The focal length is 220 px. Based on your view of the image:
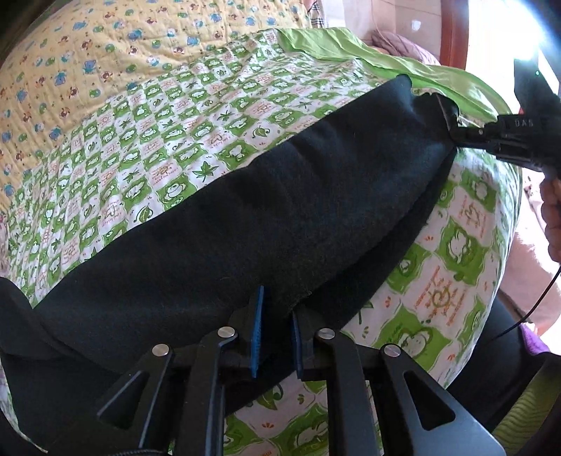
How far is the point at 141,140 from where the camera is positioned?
0.926 feet

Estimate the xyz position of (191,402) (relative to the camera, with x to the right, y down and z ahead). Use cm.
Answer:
(-2.3, 4.4, 4.1)

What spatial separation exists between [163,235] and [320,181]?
11.7 centimetres

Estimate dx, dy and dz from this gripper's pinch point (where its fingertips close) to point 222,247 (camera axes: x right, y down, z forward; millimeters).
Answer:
(-34, -27, 2)

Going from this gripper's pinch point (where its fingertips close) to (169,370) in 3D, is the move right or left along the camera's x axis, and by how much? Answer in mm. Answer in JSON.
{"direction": "left", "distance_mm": 37}

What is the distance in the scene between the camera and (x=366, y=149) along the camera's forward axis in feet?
0.49

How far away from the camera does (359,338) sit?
117 mm

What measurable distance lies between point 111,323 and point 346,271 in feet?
0.55

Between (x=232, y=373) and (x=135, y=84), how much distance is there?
58.3 centimetres

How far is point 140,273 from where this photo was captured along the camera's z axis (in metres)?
0.13

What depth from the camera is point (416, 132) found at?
15.0cm

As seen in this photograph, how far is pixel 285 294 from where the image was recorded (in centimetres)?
11.4

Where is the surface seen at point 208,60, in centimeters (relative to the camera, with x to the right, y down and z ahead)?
(-16.6, -42.3, 37.9)

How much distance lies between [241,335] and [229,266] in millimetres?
57

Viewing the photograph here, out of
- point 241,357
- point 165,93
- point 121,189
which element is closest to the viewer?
point 241,357

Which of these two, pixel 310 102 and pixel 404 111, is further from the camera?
pixel 310 102

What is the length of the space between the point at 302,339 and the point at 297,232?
0.224 feet

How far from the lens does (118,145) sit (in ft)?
0.93

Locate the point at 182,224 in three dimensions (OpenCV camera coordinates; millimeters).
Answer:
(-67, -7, 143)

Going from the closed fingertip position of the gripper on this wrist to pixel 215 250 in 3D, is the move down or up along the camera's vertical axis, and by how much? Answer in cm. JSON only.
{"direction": "up", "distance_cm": 2.5}

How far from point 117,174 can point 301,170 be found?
0.922ft

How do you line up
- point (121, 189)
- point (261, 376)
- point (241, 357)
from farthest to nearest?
point (121, 189), point (261, 376), point (241, 357)

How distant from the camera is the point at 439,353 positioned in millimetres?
94

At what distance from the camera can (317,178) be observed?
0.14 m

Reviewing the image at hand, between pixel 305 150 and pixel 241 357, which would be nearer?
pixel 241 357

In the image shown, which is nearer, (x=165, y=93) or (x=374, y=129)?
(x=374, y=129)

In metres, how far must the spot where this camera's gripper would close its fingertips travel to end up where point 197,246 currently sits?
0.06
